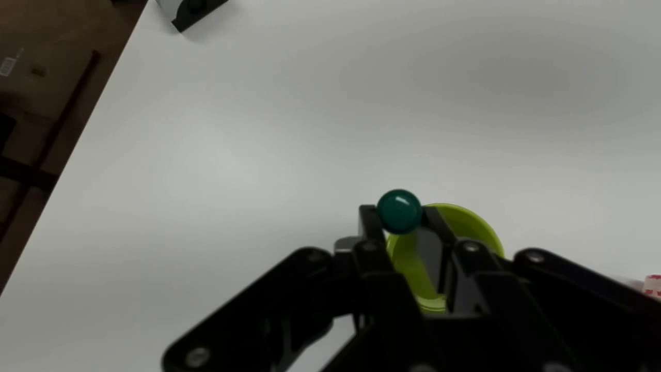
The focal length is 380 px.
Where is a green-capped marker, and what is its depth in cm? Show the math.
Position in the image: (398, 205)
Edges: (391, 190), (408, 232)
Size in the image = √((408 − 391)² + (232 − 190)²) = 45 px
Actual size ≈ 2.0 cm
Depth = focal length × actual size ÷ size in the image = 380 × 2.0 ÷ 45 = 16.9 cm
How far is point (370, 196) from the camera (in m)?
0.39
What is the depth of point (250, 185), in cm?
42.0
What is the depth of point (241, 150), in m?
0.44
